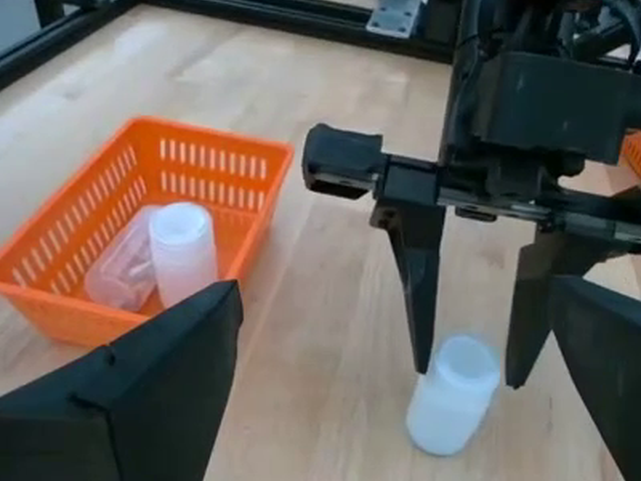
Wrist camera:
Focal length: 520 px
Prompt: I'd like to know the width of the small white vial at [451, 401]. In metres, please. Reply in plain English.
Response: Width-wise, the small white vial at [451, 401] comes in at 0.032 m.

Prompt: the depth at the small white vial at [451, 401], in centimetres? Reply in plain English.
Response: The distance from the camera to the small white vial at [451, 401] is 22.7 cm.

